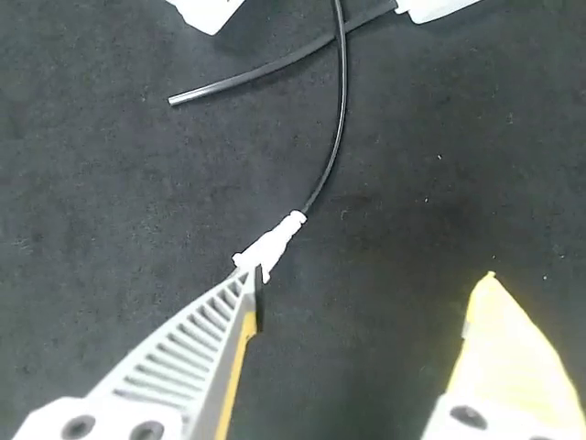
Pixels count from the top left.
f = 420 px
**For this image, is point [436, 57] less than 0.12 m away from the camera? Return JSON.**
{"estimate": false}

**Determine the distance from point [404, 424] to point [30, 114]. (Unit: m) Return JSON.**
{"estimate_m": 0.239}

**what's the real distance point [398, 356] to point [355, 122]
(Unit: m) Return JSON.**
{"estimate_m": 0.120}

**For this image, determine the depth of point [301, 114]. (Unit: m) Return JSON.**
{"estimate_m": 0.217}

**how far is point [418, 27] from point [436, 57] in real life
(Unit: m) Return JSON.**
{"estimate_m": 0.019}

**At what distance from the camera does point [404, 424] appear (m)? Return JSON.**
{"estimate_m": 0.202}

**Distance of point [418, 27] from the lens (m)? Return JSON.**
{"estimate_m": 0.226}

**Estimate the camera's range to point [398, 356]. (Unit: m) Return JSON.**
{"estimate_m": 0.206}

